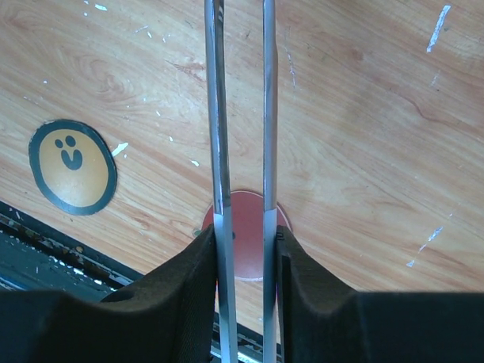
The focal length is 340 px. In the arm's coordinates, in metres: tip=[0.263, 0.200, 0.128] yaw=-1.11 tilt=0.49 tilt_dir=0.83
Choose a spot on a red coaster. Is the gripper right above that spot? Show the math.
Red coaster: pixel (245, 200)
Where the gripper would land: (285, 154)
Error right in the image ~ -0.031 m
Error up in the image ~ -0.040 m
Image right, in the arm's axes = (cos(yaw), sin(yaw)) = (cos(-1.11), sin(-1.11)) = (0.445, -0.896)
Image up, in the arm's axes = (-sin(yaw), cos(yaw)) = (0.896, 0.445)
Move = error right * image right + error up * image up = -0.031 * (0.445, -0.896) + (-0.040) * (0.896, 0.445) = (-0.050, 0.010) m
Target = tip + move = (0.263, 0.200) + (-0.050, 0.010) = (0.213, 0.210) m
Distance to move = sqrt((-0.050)**2 + 0.010**2) = 0.051 m
Lined up (within 0.02 m)? 0.051 >= 0.02, so no
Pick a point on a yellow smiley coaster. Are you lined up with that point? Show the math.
Yellow smiley coaster: pixel (74, 168)
Where the gripper would land: (285, 154)
Error right in the image ~ -0.184 m
Error up in the image ~ -0.024 m
Image right, in the arm's axes = (cos(yaw), sin(yaw)) = (cos(-1.11), sin(-1.11)) = (0.445, -0.896)
Image up, in the arm's axes = (-sin(yaw), cos(yaw)) = (0.896, 0.445)
Move = error right * image right + error up * image up = -0.184 * (0.445, -0.896) + (-0.024) * (0.896, 0.445) = (-0.103, 0.154) m
Target = tip + move = (0.263, 0.200) + (-0.103, 0.154) = (0.160, 0.354) m
Distance to move = sqrt((-0.103)**2 + 0.154**2) = 0.185 m
Lined up (within 0.02 m)? 0.185 >= 0.02, so no
